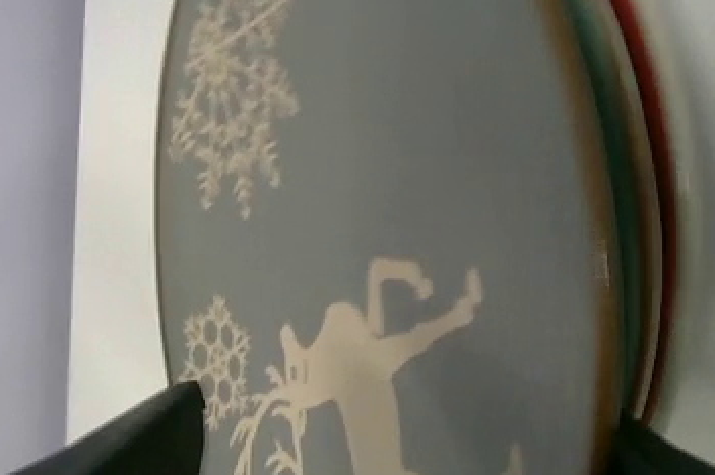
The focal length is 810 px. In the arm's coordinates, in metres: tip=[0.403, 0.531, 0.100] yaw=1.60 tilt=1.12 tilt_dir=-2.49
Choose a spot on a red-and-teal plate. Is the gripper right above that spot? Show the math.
Red-and-teal plate: at (648, 104)
Where the gripper would land: (432, 386)
Gap right in the picture ≈ 0.023 m
Gap up in the picture ≈ 0.055 m
Picture right, in the arm's axes = (cos(yaw), sin(yaw)) = (cos(1.60), sin(1.60)) = (-0.029, 1.000)
Picture up, in the arm's axes = (-sin(yaw), cos(yaw)) = (-1.000, -0.029)
Move = gap right * picture right + gap up * picture up = 0.023 * (-0.029, 1.000) + 0.055 * (-1.000, -0.029) = (-0.056, 0.021) m
New position = tip + move = (0.403, 0.531) + (-0.056, 0.021) = (0.347, 0.552) m
Length of the move = sqrt((-0.056)^2 + 0.021^2) = 0.060 m
Lined up (within 0.02 m)? 0.060 >= 0.02, so no
